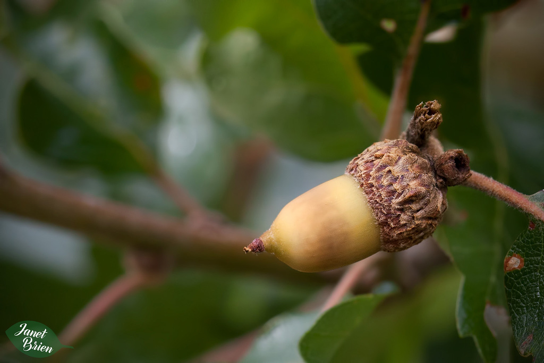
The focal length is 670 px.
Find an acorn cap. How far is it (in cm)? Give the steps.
Pixel: (400, 191)
Opposite edges: (379, 142), (421, 241)
Span in the image = √((421 - 379)² + (241 - 142)²) = 108 px
Physical span ≈ 1.4 cm
Depth = focal length · physical span / span in the image = 670 · 1.4 / 108 = 8.7 cm
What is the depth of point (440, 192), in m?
0.087
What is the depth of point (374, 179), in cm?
8.5
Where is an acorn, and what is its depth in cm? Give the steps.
Pixel: (369, 202)
Opposite edges: (245, 251), (460, 151)
Span in the image = √((460 - 245)² + (251 - 151)²) = 237 px
Physical span ≈ 3.0 cm
Depth = focal length · physical span / span in the image = 670 · 3.0 / 237 = 8.5 cm
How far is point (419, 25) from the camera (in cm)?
10.2
